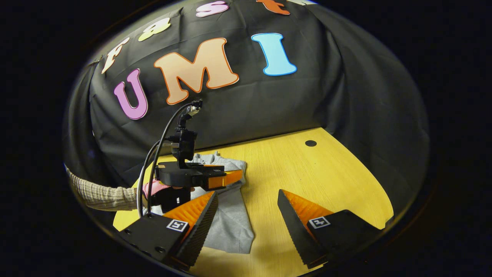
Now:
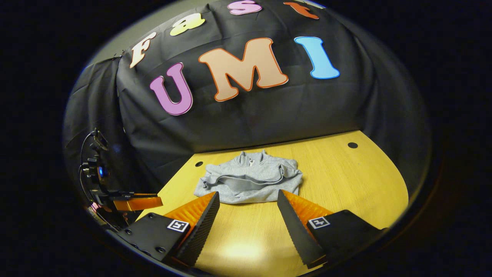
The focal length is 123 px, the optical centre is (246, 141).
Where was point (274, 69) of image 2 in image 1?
[224, 69]
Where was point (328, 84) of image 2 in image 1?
[282, 81]
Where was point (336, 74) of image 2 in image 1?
[292, 69]
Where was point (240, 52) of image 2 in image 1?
[192, 54]
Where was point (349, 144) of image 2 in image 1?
[306, 142]
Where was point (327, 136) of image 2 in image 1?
[284, 135]
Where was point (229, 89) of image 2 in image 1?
[179, 91]
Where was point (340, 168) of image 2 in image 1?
[293, 168]
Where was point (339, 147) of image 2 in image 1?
[295, 146]
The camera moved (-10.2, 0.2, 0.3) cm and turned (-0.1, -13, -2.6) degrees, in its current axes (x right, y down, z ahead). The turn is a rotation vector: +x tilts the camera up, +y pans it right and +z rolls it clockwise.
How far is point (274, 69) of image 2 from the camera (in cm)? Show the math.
In image 1: (224, 69)
Lens distortion: too large to triangulate
Depth ≈ 45.5 cm
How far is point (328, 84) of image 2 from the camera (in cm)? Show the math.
In image 1: (282, 81)
Lens distortion: too large to triangulate
Depth ≈ 44.2 cm
